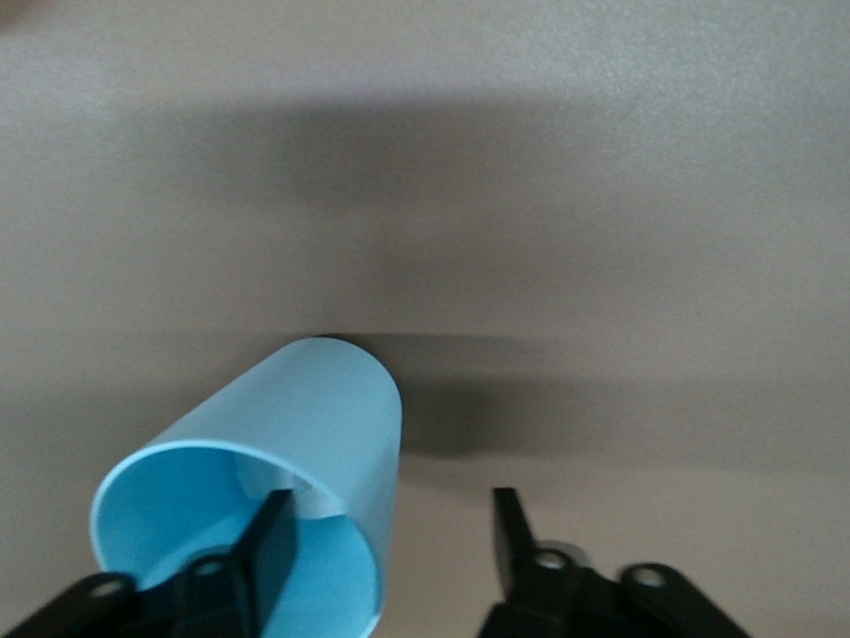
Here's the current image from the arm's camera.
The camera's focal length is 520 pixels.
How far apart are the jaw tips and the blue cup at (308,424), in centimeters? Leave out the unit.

4.9

